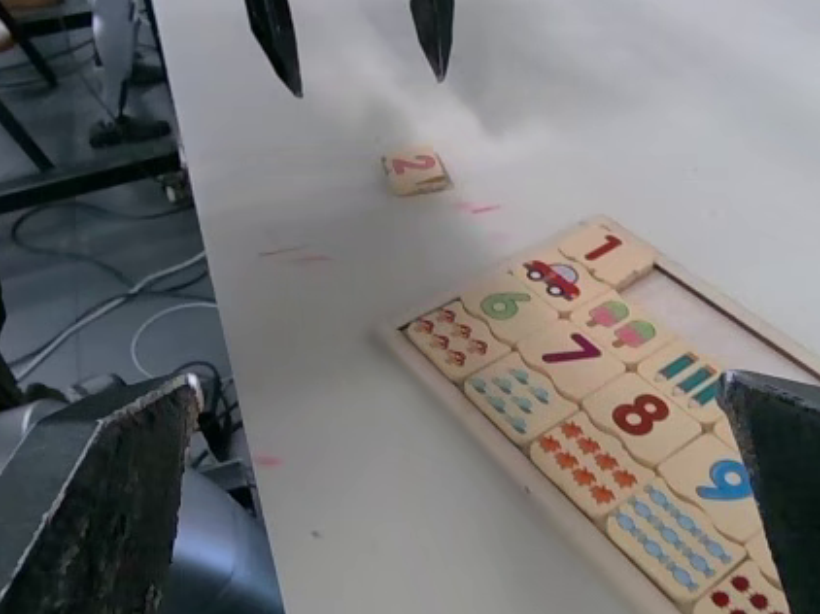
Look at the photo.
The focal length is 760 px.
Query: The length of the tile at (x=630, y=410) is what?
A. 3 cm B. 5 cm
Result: A
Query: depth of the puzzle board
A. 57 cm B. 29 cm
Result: B
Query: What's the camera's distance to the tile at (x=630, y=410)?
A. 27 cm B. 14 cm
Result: A
